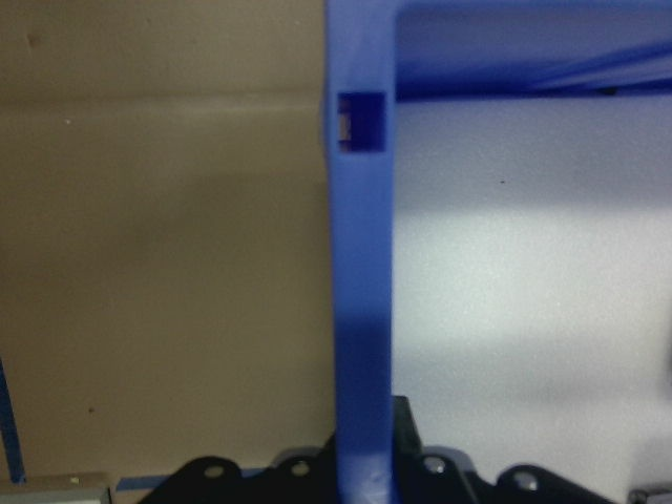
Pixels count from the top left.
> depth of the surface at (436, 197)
21.8 cm
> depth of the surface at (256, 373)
31.1 cm
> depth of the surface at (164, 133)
27.8 cm
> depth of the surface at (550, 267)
22.5 cm
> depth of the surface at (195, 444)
31.8 cm
